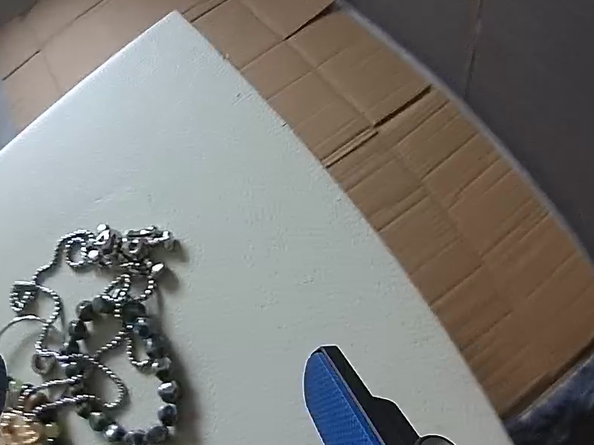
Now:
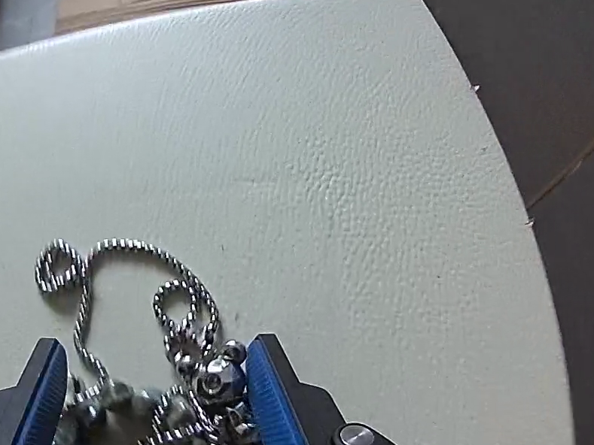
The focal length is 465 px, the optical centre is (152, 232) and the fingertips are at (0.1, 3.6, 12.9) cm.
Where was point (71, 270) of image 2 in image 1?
[29, 290]
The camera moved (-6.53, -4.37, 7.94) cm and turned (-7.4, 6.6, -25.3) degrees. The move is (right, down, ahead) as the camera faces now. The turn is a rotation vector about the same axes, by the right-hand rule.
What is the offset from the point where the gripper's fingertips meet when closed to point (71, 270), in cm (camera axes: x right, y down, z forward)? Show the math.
Match in image 1: (29, 290)
Lens distortion: small
Without the rotation = (29, 290) rotated by (7.4, -6.6, 25.3) degrees = (-29, 160)
Disparity in y = 160 - 270 = -110 px
Pixels from centre = 160 - 232 = -72 px
Depth = (focal length * move down - pixels from centre * move ahead) / disparity = (465 * (-4.37) - (-72) * 7.94) / (-110) = (-2032.05 - (-571.68)) / (-110) = -1460.37 / (-110) = 13.3 cm
Right of the camera = (x - centre x) * depth / focal length = (71 - 152) * 13.3 / 465 = -2.3 cm
Down from the camera = (y - centre y) * depth / focal length = (270 - 232) * 13.3 / 465 = 1.1 cm
From the fingertips = (right, down, depth) - fingertips = (-2.3, 1.1, 13.3) - (0.1, 3.6, 12.9) = (-2.4, -2.5, 0.4) cm
Between the fingers? no
